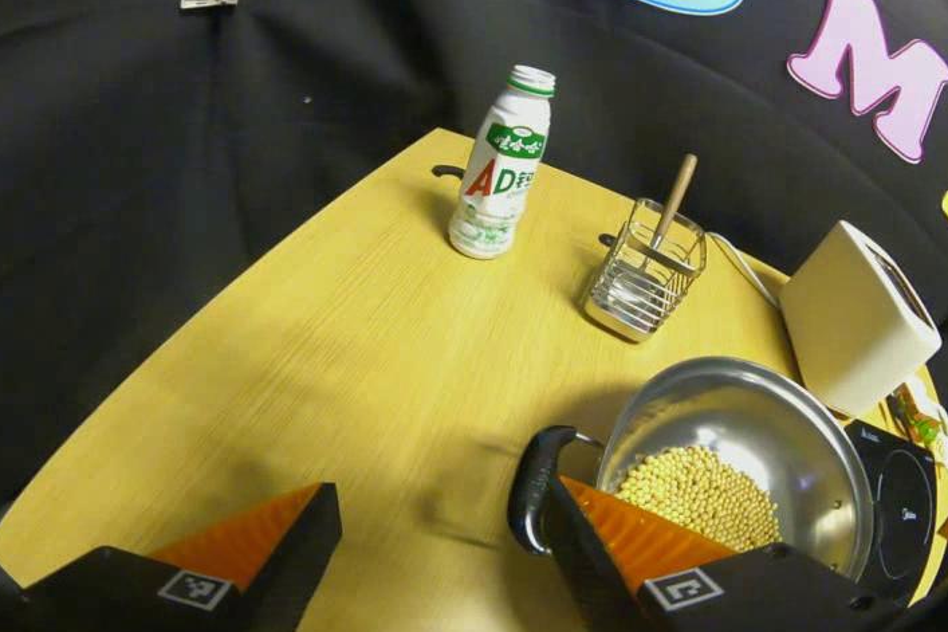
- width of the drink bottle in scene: 5.4 centimeters
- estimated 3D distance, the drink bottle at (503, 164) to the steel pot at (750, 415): 31.0 centimeters
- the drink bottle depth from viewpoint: 32.8 centimeters
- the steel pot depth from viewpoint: 28.1 centimeters
